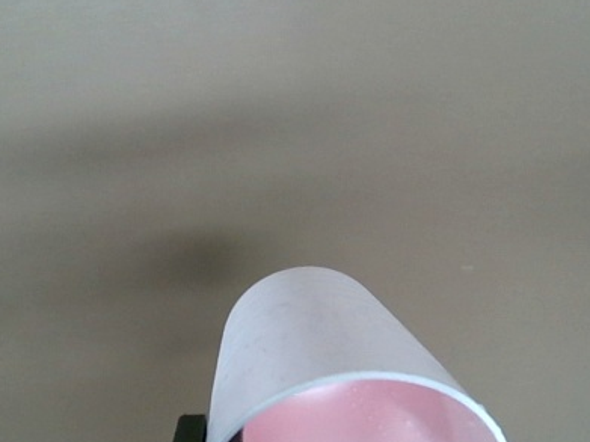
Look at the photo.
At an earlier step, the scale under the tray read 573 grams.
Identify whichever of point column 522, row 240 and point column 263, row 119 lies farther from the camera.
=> point column 522, row 240
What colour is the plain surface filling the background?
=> The background surface is a greyish brown.
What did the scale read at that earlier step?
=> 573 grams
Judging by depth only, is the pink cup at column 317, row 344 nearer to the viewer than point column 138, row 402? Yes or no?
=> yes
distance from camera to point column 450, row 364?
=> about 17.9 in
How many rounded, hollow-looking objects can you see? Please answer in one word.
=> One
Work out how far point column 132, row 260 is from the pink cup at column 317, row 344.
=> about 9.9 in
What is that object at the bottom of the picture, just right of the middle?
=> A white, cup-like object, pink inside
